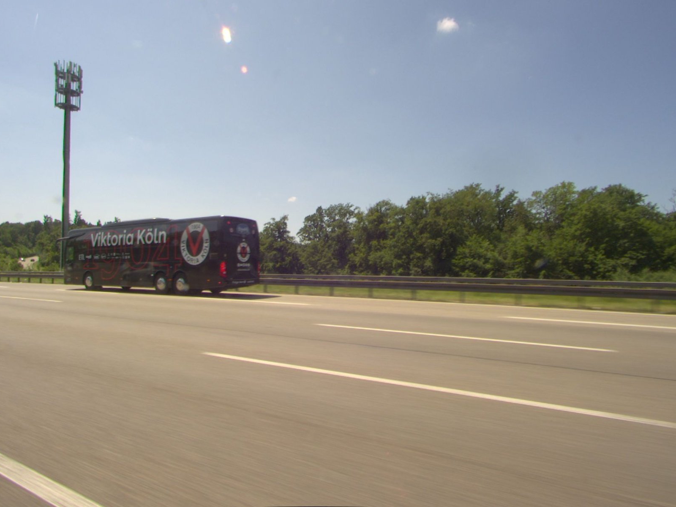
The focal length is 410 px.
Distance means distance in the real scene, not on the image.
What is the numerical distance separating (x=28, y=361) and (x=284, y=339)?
4.27 metres

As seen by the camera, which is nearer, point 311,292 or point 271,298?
point 271,298

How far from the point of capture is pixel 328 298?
17.8 metres

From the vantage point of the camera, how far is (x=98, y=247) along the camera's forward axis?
22057 mm

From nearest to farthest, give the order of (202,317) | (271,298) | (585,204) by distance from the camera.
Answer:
(202,317) < (271,298) < (585,204)

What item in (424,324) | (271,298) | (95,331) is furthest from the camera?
(271,298)

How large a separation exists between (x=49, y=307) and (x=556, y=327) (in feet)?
52.0

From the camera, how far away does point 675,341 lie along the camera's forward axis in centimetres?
851

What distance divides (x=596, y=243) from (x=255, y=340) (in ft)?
266

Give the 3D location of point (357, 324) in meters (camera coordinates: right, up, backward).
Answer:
(0.46, -1.69, -10.30)

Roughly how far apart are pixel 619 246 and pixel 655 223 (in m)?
12.7

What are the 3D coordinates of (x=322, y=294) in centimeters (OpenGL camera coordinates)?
(-81, -193, -2049)

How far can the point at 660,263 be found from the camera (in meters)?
71.3

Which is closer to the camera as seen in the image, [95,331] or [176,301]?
[95,331]

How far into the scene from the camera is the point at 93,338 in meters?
8.32

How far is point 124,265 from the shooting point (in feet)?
68.2

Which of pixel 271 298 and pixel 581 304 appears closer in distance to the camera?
pixel 581 304

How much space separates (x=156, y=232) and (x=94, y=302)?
4705 millimetres

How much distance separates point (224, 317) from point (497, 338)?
706cm

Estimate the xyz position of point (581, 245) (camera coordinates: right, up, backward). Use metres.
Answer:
(42.14, 1.33, -74.67)

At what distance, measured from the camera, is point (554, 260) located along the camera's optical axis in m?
74.9

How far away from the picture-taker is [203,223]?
59.3 feet

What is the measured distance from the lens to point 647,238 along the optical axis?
71.8 m
